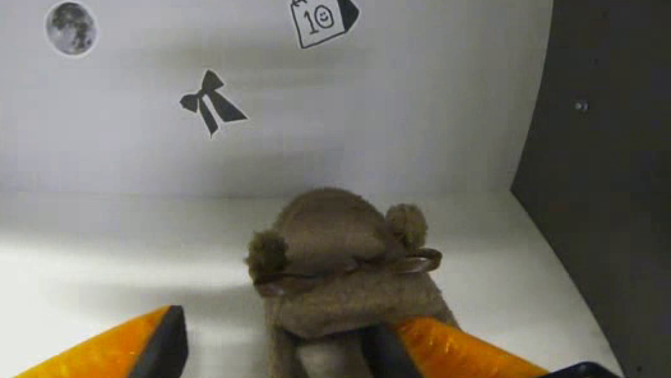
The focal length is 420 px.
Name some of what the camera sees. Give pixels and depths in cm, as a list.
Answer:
- shelf (59, 286): 21.9 cm

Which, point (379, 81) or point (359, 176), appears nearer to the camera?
point (379, 81)

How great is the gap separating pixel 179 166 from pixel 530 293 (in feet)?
0.898

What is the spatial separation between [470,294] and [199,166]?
0.220 m

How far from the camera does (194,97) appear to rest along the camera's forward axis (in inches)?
10.42

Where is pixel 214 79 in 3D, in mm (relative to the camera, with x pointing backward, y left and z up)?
(-258, 81, 83)

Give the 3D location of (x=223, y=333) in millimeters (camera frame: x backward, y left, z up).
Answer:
(-211, 58, -94)

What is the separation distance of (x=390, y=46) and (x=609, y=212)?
0.188 m

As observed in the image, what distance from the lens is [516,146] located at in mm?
317

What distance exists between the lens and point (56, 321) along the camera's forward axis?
0.195 m

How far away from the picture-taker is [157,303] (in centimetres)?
22.4

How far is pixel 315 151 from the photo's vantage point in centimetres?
30.2

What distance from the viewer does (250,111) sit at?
27.6 centimetres

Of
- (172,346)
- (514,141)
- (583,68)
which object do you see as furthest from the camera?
(514,141)

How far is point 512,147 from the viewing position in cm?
31.8

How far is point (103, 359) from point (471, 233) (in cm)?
26.0

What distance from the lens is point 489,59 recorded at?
26.7 centimetres

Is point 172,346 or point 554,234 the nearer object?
point 172,346
